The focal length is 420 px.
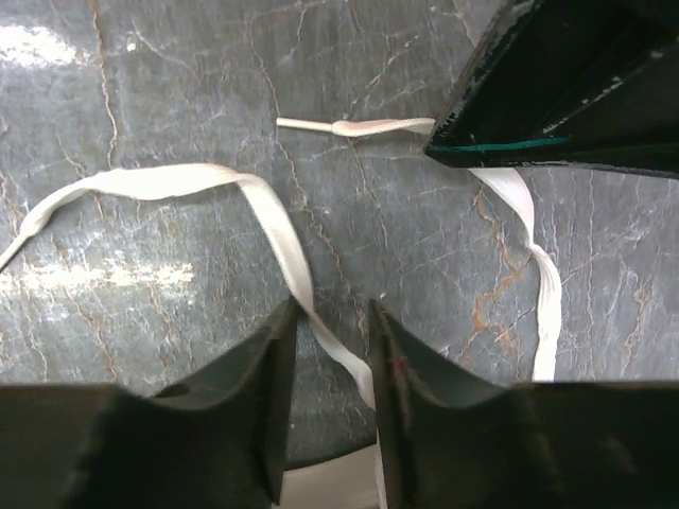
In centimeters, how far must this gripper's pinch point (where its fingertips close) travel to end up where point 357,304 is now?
1.4

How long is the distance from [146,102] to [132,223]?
0.126 feet

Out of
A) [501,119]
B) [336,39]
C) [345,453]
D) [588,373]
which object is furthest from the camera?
[588,373]

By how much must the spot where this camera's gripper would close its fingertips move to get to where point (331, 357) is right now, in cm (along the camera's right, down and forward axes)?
(0.0, 1.9, 1.3)

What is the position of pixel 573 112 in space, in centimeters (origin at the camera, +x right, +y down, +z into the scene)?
(5.3, -3.2, 9.2)

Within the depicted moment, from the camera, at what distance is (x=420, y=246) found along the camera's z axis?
16.0 cm

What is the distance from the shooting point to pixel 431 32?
0.469 ft

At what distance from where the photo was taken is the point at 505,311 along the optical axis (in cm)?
17.5

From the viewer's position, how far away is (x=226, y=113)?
134mm

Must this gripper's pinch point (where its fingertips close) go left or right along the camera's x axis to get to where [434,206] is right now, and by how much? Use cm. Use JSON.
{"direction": "right", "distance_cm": 3.9}

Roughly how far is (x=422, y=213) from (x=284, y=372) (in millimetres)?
85

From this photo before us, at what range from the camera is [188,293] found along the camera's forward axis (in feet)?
0.47

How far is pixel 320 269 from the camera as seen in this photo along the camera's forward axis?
153 mm

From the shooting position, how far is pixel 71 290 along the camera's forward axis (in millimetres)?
135

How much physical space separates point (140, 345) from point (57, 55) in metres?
0.09

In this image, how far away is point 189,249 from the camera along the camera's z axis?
0.14 metres

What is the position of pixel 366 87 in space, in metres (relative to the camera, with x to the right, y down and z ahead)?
(0.010, -0.058, 0.142)

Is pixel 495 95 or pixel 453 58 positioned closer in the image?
pixel 495 95

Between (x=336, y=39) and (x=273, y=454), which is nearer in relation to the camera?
(x=273, y=454)

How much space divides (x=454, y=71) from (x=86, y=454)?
0.15 meters

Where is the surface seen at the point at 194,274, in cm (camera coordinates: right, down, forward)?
(-4.9, 0.6, 14.3)

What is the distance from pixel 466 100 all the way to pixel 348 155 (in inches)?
1.99

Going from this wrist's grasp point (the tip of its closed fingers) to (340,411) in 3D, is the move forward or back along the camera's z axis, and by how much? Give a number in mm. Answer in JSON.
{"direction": "forward", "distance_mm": 19}

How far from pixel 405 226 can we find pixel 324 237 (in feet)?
0.10

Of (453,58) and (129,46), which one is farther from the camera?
(453,58)

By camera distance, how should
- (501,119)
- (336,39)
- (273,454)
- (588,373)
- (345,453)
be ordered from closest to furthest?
(273,454), (501,119), (336,39), (345,453), (588,373)

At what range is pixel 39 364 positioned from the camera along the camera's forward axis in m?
0.14
